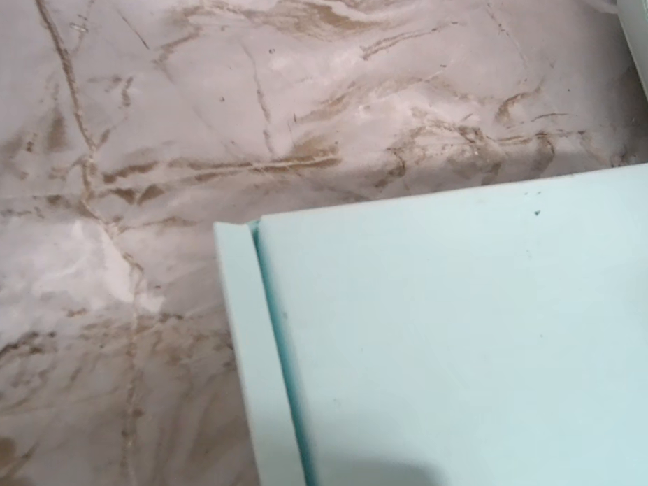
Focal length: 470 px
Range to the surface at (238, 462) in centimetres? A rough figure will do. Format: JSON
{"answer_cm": 13}
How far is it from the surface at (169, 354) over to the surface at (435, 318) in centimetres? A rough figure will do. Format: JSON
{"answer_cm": 8}
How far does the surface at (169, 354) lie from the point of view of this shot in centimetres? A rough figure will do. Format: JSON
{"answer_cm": 13}
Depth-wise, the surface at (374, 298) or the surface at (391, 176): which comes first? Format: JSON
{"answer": "surface at (374, 298)"}
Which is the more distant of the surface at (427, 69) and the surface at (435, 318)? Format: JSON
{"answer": "surface at (427, 69)"}
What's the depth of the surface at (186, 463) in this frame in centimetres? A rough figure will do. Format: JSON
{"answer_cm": 13}
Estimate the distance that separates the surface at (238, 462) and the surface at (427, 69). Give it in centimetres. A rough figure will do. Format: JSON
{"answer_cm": 16}
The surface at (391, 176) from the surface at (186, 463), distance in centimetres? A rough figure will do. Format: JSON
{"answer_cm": 11}
